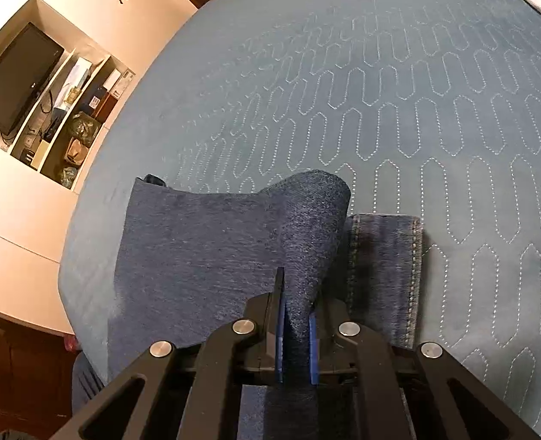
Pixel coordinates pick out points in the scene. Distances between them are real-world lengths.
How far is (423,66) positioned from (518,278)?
0.222m

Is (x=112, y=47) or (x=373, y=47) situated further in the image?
(x=112, y=47)

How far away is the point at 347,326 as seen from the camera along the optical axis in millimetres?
77

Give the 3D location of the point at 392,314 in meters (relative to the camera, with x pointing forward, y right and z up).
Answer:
(0.125, 0.065, -0.052)

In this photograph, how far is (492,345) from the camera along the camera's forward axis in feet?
0.352

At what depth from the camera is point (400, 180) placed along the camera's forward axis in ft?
0.609

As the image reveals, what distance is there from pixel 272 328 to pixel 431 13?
15.91 inches

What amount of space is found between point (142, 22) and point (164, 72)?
160.4cm

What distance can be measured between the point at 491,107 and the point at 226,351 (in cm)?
25.6

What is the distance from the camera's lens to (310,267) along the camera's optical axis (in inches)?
4.29

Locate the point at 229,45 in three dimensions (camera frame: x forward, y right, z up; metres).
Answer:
(0.516, -0.107, 0.405)

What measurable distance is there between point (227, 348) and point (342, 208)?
0.085 meters

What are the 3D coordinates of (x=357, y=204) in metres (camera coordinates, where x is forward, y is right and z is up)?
(0.200, 0.068, 0.012)

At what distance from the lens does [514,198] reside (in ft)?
0.414

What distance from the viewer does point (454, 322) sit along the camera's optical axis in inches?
5.09

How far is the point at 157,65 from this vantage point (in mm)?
940

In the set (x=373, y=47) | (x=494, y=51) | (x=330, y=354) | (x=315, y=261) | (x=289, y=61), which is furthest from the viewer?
(x=289, y=61)

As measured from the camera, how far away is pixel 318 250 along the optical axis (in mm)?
114

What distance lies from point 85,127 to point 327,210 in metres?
2.025

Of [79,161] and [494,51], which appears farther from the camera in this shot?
[79,161]

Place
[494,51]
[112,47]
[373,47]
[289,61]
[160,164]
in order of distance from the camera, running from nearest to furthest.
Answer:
[494,51] < [373,47] < [289,61] < [160,164] < [112,47]

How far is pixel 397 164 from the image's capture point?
0.192m
